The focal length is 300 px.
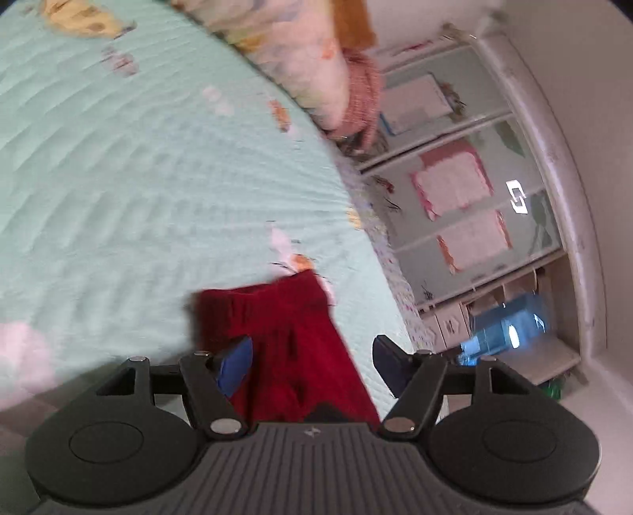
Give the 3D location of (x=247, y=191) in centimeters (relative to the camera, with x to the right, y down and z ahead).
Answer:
(-6.6, -7.8, 28.7)

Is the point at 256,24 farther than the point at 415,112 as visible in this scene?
No

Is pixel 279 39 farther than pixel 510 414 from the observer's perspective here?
Yes

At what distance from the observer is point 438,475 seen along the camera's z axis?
43mm

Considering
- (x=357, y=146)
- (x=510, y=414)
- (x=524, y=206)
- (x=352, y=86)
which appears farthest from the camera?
(x=524, y=206)

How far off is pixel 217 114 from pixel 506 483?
0.36 metres

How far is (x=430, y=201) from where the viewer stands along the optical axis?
224.5 cm

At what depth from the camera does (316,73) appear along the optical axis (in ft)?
2.11

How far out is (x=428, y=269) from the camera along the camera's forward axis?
236.9 cm

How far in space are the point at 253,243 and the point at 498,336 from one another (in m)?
3.55

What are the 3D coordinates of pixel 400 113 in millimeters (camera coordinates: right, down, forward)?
(748, -1308, 2159)

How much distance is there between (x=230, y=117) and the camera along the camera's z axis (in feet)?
1.03

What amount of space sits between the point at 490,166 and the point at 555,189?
67.0 cm

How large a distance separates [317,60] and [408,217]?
1893mm

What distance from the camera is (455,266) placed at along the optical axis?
230.1 centimetres

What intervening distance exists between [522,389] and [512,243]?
2649 mm

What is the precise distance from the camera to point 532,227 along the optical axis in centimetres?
202.7

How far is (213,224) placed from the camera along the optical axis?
0.21 m

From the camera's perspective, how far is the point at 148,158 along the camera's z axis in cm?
16.6

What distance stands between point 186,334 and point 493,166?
262.2 cm

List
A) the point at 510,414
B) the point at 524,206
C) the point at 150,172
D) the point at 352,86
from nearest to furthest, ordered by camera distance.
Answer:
the point at 510,414 < the point at 150,172 < the point at 352,86 < the point at 524,206

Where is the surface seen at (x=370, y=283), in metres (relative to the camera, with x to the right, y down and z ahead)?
(0.129, 0.032, 0.647)

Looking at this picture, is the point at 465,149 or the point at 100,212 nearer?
the point at 100,212
